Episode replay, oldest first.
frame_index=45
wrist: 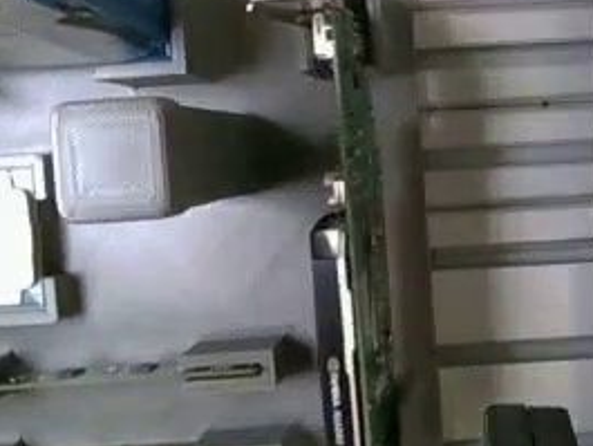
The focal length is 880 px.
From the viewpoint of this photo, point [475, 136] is 34.8cm away.
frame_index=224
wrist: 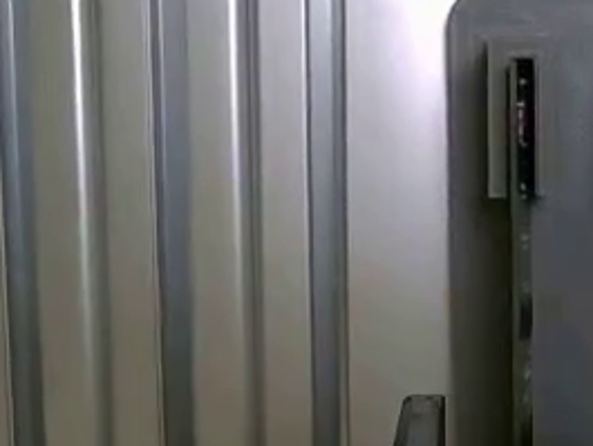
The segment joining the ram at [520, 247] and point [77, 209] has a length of 11.4cm.
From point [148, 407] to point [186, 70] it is 8.7cm.
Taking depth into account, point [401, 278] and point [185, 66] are 7.7cm apart.
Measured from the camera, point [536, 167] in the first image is 34.4cm away.
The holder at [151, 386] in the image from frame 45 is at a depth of 37.0cm.
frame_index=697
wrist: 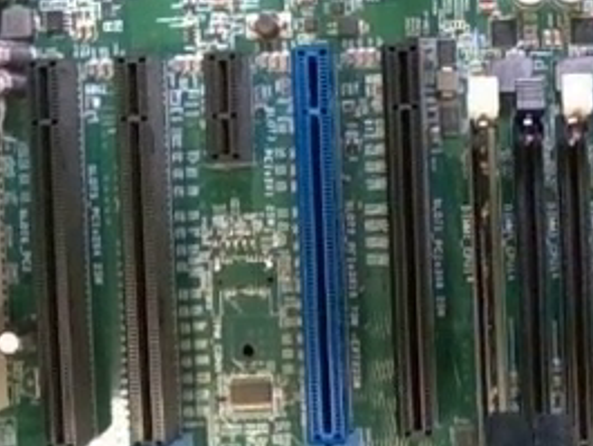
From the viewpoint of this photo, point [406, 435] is 20.5cm away.
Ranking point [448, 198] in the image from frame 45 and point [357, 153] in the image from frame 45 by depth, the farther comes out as point [448, 198] in the image from frame 45.
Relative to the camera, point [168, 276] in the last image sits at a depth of 21.8cm.
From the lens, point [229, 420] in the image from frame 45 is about 36.5cm away.
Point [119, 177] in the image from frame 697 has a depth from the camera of 21.6cm.
